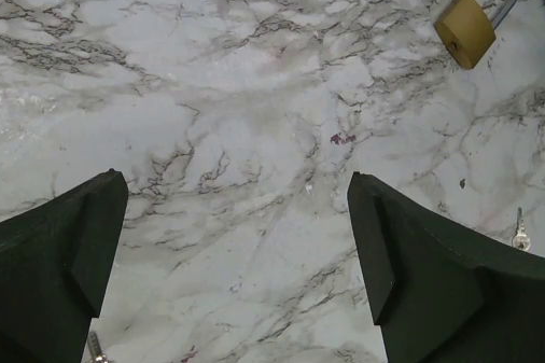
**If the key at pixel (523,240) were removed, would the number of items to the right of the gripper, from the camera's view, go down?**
yes

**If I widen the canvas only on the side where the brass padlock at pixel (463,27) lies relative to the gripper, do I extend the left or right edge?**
right

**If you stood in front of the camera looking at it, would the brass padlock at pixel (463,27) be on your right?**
no

